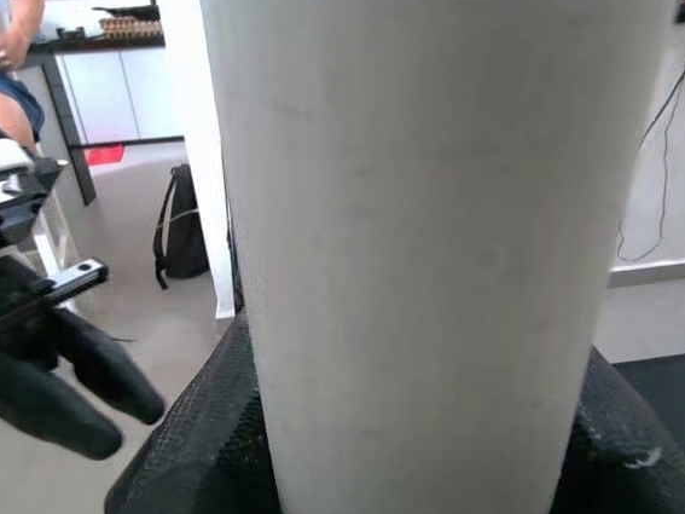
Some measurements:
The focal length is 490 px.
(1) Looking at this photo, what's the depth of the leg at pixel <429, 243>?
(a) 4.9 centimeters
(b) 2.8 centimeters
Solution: a
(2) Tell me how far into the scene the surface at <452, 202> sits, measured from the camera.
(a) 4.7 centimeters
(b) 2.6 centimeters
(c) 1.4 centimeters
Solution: a
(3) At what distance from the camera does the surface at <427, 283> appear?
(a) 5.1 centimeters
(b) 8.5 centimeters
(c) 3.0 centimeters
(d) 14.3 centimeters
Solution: a
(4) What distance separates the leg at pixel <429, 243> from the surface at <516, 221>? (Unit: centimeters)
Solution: 0.9 centimeters
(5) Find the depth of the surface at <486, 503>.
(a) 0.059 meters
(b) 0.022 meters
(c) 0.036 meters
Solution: a
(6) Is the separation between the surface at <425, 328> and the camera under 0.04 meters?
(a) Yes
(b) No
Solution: b
